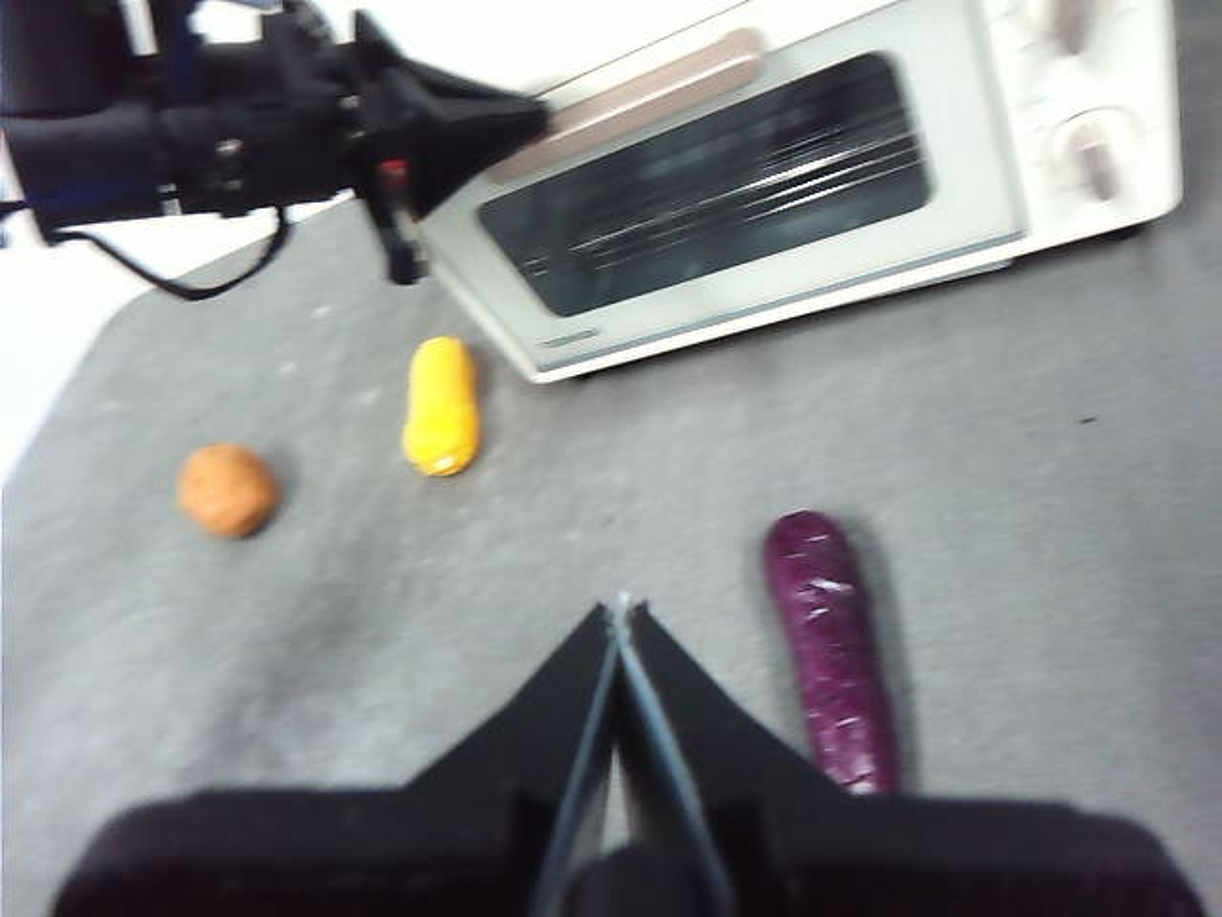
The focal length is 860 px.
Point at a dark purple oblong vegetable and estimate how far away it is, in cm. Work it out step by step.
Location: (816, 583)
Opposite edges: (797, 663), (873, 643)
Size in pixels = sqrt((873 - 797)**2 + (663 - 643)**2) = 79 px
Actual size ~ 3.2 cm
Distance from the camera = focal length * actual size / size in pixels = 860 * 3.2 / 79 = 34.8 cm
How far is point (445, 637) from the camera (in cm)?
49.1
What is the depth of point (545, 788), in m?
0.078
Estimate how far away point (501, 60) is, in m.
0.398
